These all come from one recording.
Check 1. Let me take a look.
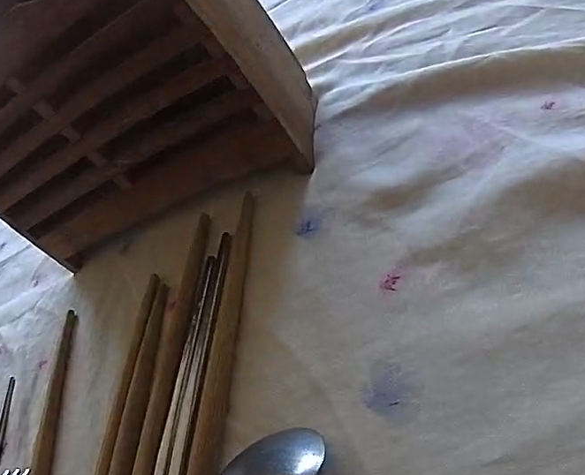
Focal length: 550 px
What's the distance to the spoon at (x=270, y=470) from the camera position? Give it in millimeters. Depth: 121 mm.
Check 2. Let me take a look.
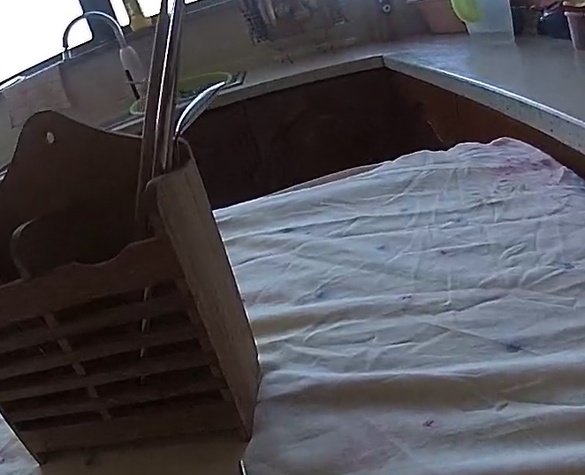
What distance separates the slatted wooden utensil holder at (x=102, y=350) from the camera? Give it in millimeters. Depth: 246 mm.
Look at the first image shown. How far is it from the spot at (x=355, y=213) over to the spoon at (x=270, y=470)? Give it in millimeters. approx 91 mm
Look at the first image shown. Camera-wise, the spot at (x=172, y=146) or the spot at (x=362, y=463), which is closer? The spot at (x=362, y=463) is closer.
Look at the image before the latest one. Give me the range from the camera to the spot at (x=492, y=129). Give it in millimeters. It's roughly 175 mm from the lens.
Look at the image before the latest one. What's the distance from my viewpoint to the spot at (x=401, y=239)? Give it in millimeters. Maybe 162 mm.
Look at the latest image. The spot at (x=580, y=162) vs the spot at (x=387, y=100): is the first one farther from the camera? no
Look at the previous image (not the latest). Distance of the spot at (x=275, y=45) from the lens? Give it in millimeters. Depth: 223 mm.
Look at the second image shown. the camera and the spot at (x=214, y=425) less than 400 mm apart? yes
